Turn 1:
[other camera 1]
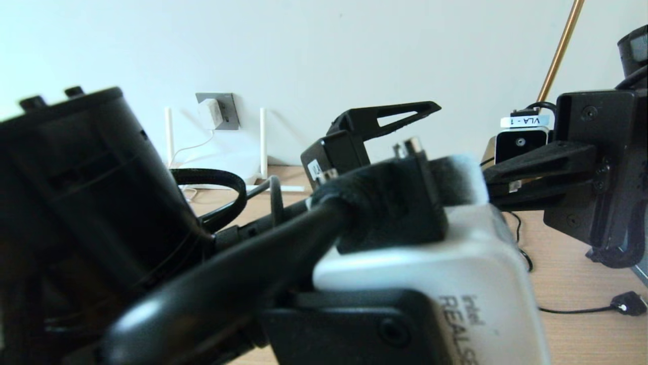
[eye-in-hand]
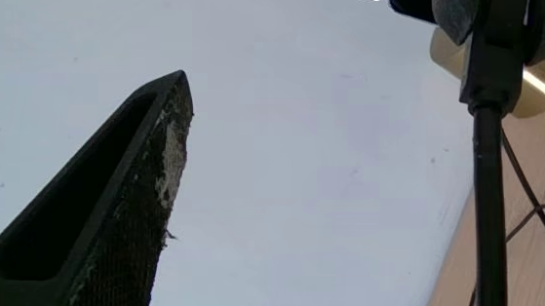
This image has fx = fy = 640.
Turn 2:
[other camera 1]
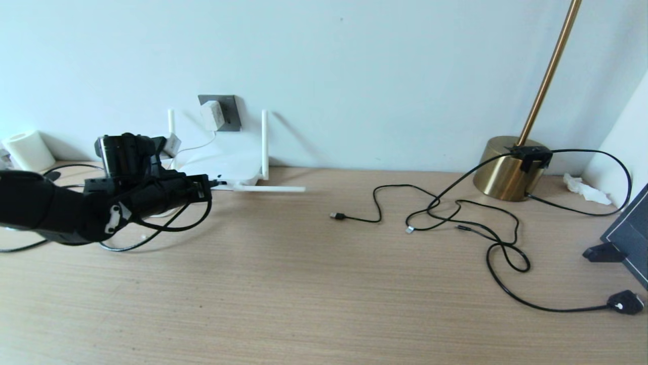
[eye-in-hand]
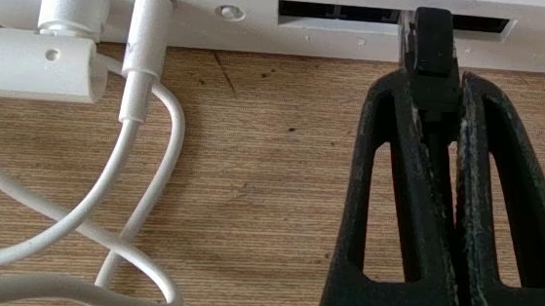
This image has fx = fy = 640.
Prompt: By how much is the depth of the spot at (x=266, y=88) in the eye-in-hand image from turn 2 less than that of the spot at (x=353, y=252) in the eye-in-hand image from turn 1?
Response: 38.8 cm

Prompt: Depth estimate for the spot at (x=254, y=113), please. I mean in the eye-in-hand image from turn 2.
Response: Approximately 15.9 cm

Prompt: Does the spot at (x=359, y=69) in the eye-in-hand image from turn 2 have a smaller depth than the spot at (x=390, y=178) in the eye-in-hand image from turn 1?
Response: Yes

